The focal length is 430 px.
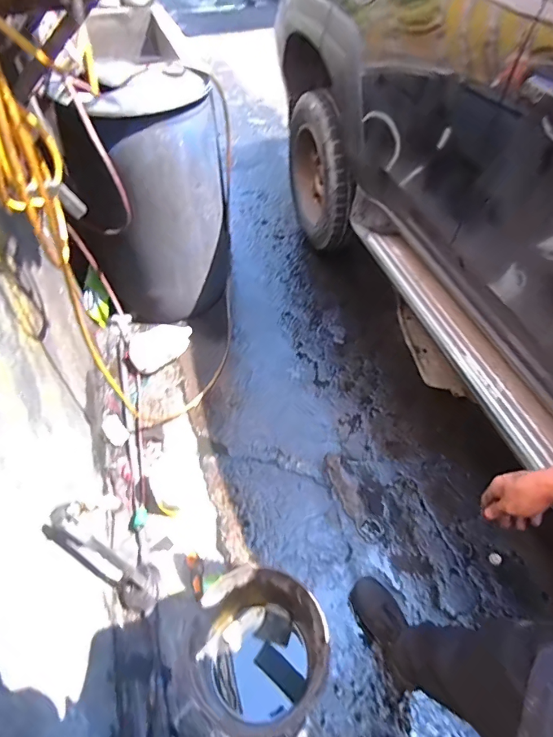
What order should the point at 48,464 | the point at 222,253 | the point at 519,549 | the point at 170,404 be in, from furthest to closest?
the point at 222,253 → the point at 170,404 → the point at 519,549 → the point at 48,464

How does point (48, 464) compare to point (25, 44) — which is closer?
point (25, 44)

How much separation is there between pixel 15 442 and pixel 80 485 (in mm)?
402

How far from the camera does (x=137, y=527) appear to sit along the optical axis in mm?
1306

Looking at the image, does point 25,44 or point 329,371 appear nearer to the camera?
point 25,44

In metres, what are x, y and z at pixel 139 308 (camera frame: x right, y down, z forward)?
(-0.579, -0.253, 1.806)

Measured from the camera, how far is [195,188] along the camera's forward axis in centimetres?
153.8

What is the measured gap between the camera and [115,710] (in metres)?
1.02

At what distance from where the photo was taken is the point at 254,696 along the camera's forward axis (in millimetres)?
1070

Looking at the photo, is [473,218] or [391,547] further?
[391,547]

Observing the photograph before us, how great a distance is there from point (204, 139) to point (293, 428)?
1079mm

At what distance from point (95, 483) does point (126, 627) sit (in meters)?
0.41

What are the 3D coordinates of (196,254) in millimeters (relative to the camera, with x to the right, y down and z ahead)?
(-317, -453, 1700)

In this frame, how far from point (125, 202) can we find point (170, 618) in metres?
1.27

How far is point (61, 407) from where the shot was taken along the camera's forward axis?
3.870ft

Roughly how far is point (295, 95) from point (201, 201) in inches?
32.49

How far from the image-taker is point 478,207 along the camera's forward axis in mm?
1048

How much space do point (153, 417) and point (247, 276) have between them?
89.5cm

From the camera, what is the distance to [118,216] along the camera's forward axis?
150.8cm

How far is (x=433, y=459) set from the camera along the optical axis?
1.52 meters

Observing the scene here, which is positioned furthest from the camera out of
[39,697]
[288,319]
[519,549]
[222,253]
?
[222,253]

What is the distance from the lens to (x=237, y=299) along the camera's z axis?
201.5 cm

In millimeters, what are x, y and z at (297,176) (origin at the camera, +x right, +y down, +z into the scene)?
(101, -937, 2097)
